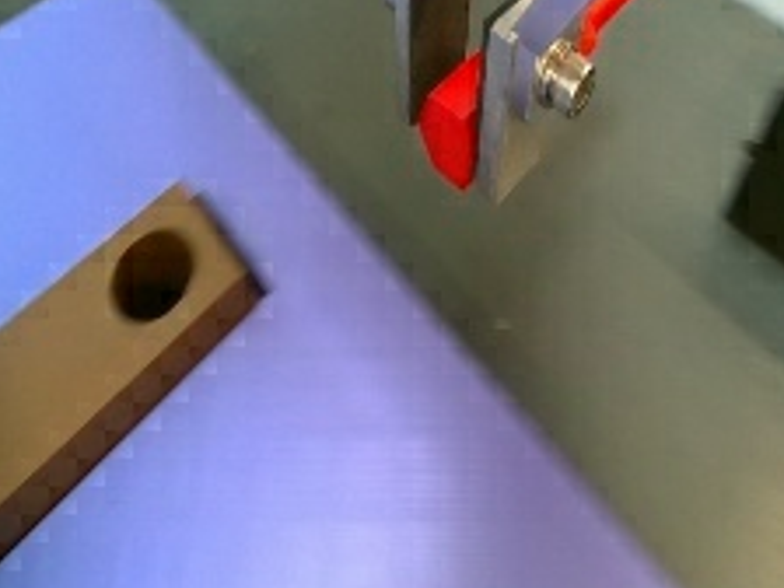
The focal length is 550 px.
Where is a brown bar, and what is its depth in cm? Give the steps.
Location: (117, 348)
Edges: (25, 310), (136, 421)
Apparent span = sqrt((136 - 25)**2 + (421 - 310)**2) = 157 px
Physical span ~ 3.1 cm
Depth = focal length * physical span / apparent span = 550 * 3.1 / 157 = 10.9 cm
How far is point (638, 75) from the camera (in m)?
0.24
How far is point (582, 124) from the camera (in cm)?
22.4
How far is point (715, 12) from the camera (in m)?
0.25
